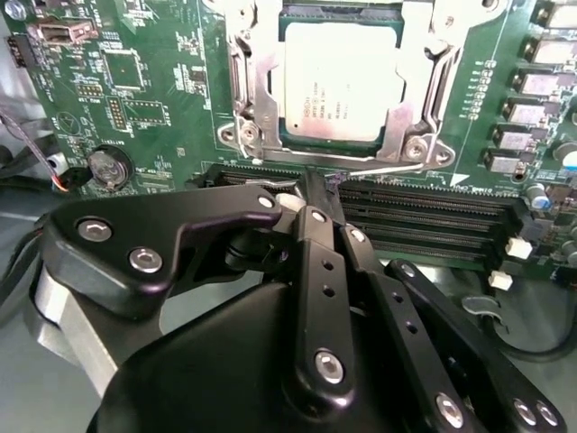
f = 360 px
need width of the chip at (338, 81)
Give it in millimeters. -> Roughly 44 mm.
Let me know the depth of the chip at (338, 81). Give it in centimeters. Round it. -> Roughly 13 cm from the viewpoint.
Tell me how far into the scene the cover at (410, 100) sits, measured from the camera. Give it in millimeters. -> The depth is 131 mm.
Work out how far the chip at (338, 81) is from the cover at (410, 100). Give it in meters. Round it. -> Approximately 0.03 m.
